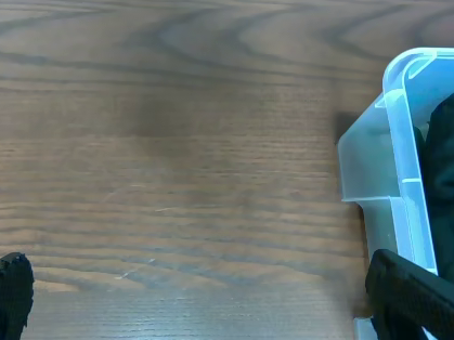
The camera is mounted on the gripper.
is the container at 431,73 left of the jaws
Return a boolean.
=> false
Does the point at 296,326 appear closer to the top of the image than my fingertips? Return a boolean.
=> False.
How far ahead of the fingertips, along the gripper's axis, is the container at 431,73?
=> Roughly 165 millimeters.
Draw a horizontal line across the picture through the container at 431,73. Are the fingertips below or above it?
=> Below.
